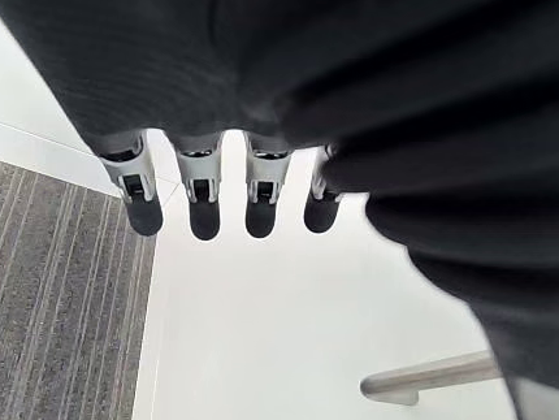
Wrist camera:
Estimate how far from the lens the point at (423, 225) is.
~7.3 cm
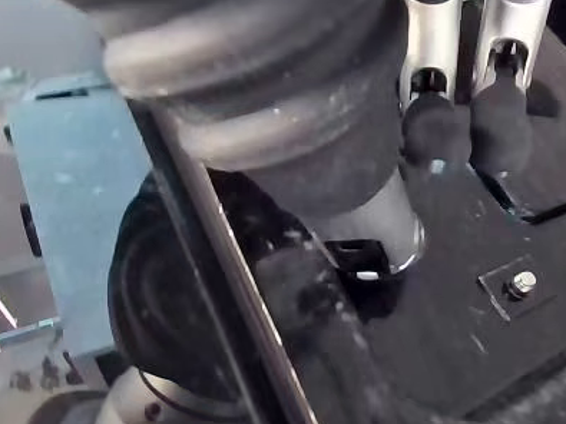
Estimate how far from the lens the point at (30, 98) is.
~7.9 cm
